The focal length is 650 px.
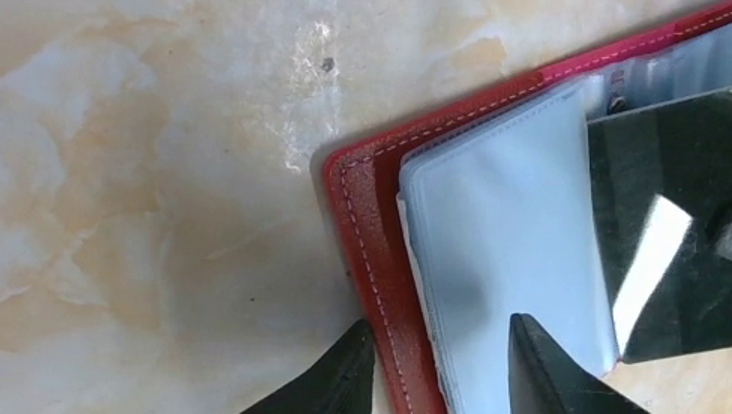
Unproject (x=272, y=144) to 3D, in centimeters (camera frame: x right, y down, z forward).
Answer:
(-1.7, -1.2, 12.7)

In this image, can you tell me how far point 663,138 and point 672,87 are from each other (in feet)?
0.06

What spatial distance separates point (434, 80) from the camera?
0.14 metres

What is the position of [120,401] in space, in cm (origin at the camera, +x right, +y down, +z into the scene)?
(-4.7, 3.8, 13.0)

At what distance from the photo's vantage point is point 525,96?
15.0 cm

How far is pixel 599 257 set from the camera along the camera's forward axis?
0.17m

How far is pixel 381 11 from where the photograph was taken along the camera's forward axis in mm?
129

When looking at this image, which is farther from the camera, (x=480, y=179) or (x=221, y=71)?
(x=480, y=179)

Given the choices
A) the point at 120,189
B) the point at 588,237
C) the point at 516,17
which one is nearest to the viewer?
the point at 120,189

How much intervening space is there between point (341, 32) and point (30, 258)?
0.220ft

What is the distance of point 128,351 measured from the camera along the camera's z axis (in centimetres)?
12.7

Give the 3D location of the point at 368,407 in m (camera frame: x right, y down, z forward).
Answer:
(0.001, 0.040, 0.128)

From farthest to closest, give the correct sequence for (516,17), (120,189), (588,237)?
(588,237)
(516,17)
(120,189)

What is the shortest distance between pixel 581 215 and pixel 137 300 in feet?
0.35

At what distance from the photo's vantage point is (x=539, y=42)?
0.15 metres

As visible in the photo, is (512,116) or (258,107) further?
(512,116)

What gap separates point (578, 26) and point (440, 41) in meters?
0.04

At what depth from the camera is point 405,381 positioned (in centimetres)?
15.9

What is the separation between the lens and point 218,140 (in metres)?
0.12

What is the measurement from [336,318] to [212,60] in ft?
0.20

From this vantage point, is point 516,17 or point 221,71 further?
point 516,17

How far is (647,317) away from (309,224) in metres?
0.11

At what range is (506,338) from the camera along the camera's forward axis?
0.16 metres
